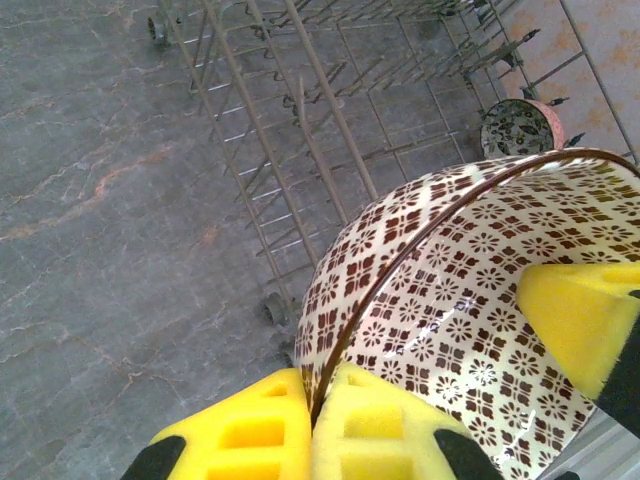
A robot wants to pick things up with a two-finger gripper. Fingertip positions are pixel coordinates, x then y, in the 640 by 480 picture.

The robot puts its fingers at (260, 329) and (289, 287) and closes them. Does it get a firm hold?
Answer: Yes

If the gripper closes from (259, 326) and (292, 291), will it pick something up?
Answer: Yes

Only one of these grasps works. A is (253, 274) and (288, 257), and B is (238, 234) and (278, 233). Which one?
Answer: B

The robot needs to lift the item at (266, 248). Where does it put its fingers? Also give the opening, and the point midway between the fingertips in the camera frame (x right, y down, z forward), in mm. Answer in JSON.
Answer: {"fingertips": [[250, 243], [272, 237]], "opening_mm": 28, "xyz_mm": [-59, -1, 435]}

